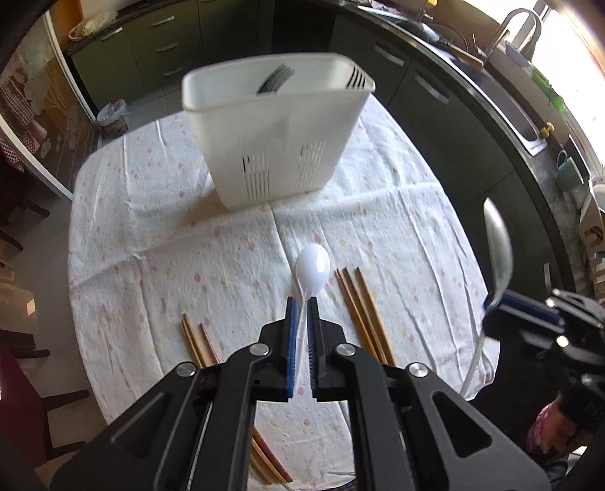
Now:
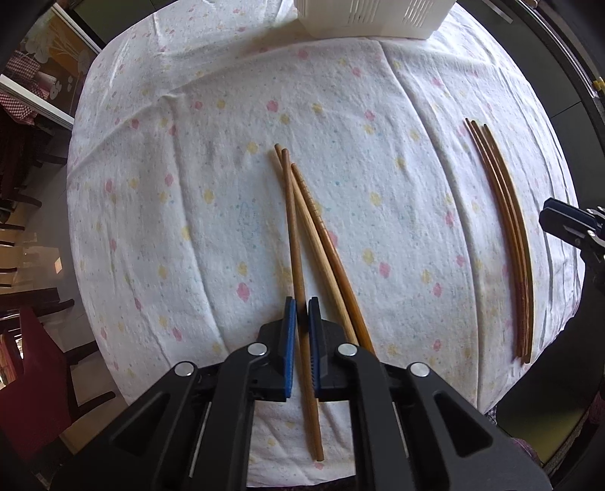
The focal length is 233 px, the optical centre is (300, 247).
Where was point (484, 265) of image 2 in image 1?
hidden
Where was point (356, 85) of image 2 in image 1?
[249, 258]
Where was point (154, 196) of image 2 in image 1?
[134, 326]
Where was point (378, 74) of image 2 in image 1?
[267, 245]
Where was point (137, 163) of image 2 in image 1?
[121, 300]
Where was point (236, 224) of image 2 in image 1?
[180, 350]
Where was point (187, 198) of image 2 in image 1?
[153, 331]
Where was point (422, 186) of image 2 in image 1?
hidden
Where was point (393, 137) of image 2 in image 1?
[269, 299]
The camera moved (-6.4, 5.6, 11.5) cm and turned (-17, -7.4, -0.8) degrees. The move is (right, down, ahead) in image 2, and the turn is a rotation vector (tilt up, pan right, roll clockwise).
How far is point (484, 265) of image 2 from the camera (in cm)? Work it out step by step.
Match in image 1: hidden, so can't triangulate
Depth by eye ≈ 13.5 cm
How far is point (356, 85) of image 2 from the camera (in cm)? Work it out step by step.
Match in image 1: (249, 258)
Lens distortion: too large to triangulate
Depth by eye ≈ 13.8 cm
